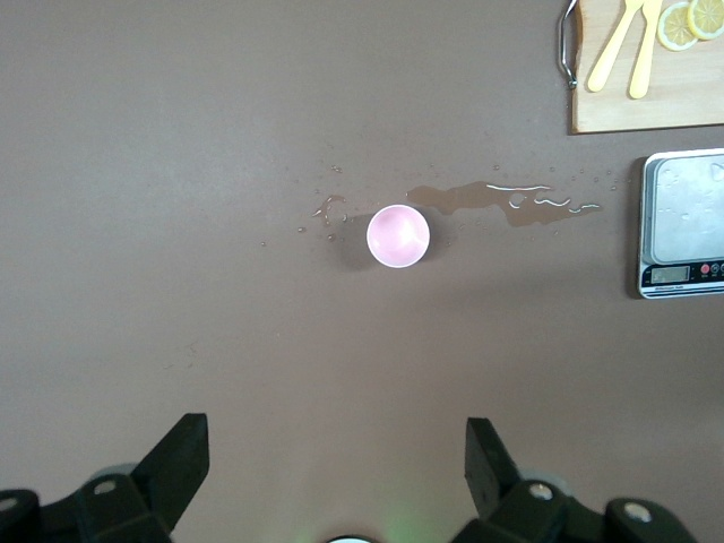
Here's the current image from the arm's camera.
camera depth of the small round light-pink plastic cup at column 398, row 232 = 56.5 cm
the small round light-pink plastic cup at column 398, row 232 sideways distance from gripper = 5.2 cm right
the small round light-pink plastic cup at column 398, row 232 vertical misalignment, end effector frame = 8.3 cm up
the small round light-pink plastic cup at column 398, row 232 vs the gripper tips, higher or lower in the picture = higher
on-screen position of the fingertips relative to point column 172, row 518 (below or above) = above
